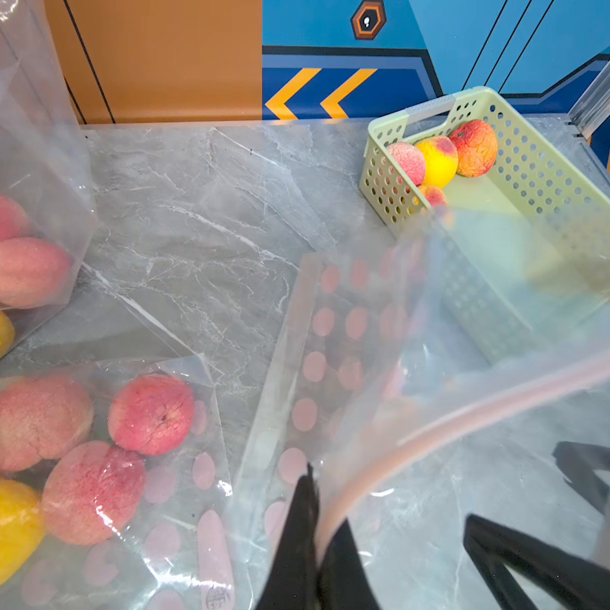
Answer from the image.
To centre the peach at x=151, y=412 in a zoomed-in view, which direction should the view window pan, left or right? left
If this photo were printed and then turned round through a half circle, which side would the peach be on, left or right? right
